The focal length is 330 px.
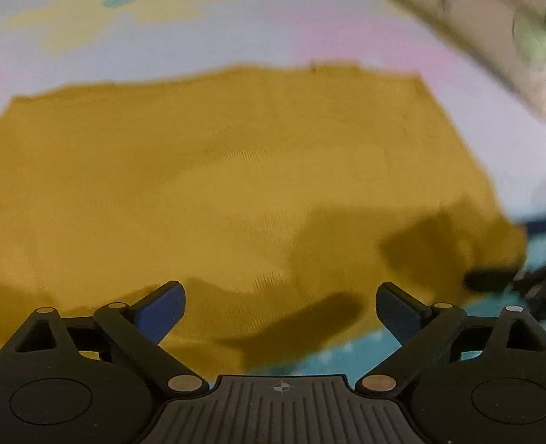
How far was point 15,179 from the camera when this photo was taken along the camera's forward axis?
0.554 feet

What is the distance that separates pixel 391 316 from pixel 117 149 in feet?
0.618

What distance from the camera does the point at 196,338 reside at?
0.476ft

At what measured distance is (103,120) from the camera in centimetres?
21.0

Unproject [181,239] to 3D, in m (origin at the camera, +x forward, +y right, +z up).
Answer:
(0.171, -0.049, -0.009)

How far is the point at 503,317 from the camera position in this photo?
0.079 m

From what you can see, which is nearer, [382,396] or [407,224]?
[382,396]

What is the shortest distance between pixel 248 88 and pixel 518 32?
0.451 m

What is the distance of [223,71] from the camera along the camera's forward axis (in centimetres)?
25.6

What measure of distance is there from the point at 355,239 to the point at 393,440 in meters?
0.149

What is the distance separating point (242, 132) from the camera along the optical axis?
21.9 centimetres

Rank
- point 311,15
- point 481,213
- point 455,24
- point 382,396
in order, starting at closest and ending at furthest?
point 382,396 < point 481,213 < point 311,15 < point 455,24

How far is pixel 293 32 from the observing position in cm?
33.3

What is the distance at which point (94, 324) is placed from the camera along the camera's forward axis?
87 mm

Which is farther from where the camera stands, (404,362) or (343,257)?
(343,257)

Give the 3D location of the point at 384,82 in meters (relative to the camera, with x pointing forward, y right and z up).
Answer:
(0.278, 0.105, 0.131)

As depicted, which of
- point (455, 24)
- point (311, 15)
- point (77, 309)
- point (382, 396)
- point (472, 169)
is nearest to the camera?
point (382, 396)

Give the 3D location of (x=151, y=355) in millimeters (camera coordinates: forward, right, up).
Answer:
(72, -30, -33)

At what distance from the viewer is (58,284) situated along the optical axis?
14.3 centimetres

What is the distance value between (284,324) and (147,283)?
0.071 m

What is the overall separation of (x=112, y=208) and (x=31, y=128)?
0.117m

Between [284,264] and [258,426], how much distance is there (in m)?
0.124
